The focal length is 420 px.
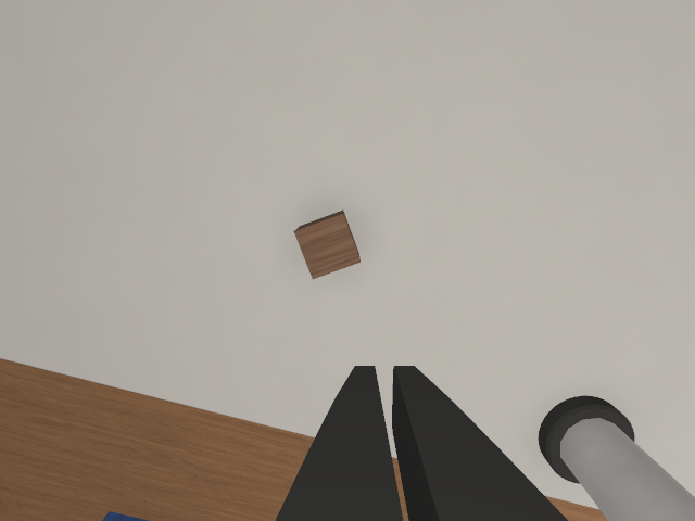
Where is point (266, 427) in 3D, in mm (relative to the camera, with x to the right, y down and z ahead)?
(-270, 557, 1395)

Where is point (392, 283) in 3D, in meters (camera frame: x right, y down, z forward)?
(0.044, 0.023, 0.409)

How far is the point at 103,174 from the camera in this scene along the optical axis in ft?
1.274

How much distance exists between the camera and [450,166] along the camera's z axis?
387 millimetres

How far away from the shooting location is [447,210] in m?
0.395

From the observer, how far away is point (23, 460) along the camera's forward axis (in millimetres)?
1418

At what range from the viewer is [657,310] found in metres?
0.414

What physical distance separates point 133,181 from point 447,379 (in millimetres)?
362

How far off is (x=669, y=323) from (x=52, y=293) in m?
0.611

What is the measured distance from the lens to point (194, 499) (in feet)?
4.749

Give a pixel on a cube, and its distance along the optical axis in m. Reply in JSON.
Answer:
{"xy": [327, 244], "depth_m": 0.356}

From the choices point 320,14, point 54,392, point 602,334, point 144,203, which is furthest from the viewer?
point 54,392

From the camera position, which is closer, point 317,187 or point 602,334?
point 317,187

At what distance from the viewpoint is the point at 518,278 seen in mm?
408

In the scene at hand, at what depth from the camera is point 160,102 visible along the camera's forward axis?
0.376 metres

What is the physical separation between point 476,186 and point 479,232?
0.044 metres

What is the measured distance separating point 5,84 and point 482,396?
539 mm

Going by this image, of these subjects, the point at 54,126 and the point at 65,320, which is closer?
the point at 54,126
